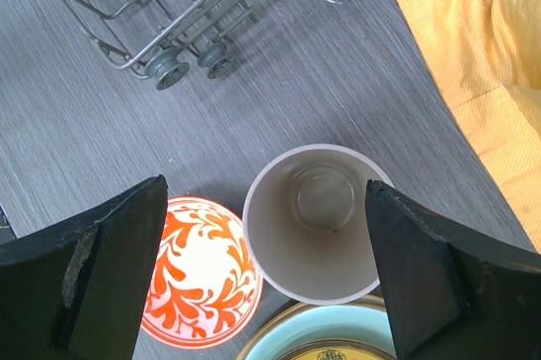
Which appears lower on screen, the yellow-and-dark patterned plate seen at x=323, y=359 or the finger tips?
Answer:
the yellow-and-dark patterned plate seen at x=323, y=359
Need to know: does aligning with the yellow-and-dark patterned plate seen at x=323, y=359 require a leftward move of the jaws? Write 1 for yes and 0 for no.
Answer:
0
